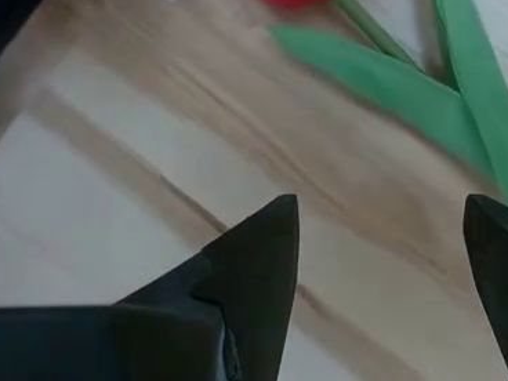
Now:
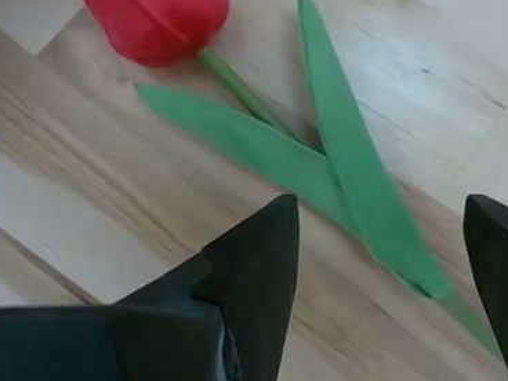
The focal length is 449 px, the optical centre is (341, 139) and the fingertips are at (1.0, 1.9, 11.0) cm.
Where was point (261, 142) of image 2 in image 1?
[395, 81]
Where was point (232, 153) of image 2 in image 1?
[365, 93]
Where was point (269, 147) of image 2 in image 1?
[403, 85]
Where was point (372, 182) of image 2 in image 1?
[504, 121]
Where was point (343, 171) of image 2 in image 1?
[477, 109]
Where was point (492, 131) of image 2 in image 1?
out of view
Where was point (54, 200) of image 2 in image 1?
[193, 139]
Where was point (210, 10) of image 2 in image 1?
out of view
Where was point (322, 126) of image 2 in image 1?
[455, 63]
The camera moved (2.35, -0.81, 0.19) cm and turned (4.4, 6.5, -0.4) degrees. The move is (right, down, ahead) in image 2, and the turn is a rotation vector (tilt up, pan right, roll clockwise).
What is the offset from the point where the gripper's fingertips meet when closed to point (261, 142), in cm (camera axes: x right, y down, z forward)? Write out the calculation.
In image 1: (395, 81)
Lens distortion: small
Without the rotation = (395, 81) rotated by (-4.4, -6.5, 0.4) degrees = (344, 116)
Disparity in x = 344 - 261 = 83 px
Pixels from centre = 344 - 341 = 3 px
Depth = (focal length * move right - pixels from centre * move ahead) / disparity = (449 * 2.35 - 3 * 0.19) / 83 = (1055.15 - 0.57) / 83 = 1054.58 / 83 = 12.7 cm
Right of the camera = (x - centre x) * depth / focal length = (261 - 341) * 12.7 / 449 = -2.3 cm
Down from the camera = (y - centre y) * depth / focal length = (142 - 139) * 12.7 / 449 = 0.1 cm
From the fingertips = (right, down, depth) - fingertips = (-2.3, 0.1, 12.7) - (1.0, 1.9, 11.0) = (-3.3, -1.8, 1.7) cm
If I closed now, would that point be between the fingertips? no
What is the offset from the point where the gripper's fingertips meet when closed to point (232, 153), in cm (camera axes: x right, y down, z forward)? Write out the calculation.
In image 1: (365, 93)
Lens distortion: small
Without the rotation = (365, 93) rotated by (-4.4, -6.5, 0.4) degrees = (314, 128)
Disparity in x = 314 - 232 = 82 px
Pixels from centre = 314 - 341 = -27 px
Depth = (focal length * move right - pixels from centre * move ahead) / disparity = (449 * 2.35 - (-27) * 0.19) / 82 = (1055.15 - (-5.13)) / 82 = 1060.28 / 82 = 12.9 cm
Right of the camera = (x - centre x) * depth / focal length = (232 - 341) * 12.9 / 449 = -3.1 cm
Down from the camera = (y - centre y) * depth / focal length = (153 - 139) * 12.9 / 449 = 0.4 cm
From the fingertips = (right, down, depth) - fingertips = (-3.1, 0.4, 12.9) - (1.0, 1.9, 11.0) = (-4.1, -1.5, 1.9) cm
If I closed now, would that point be between the fingertips? no
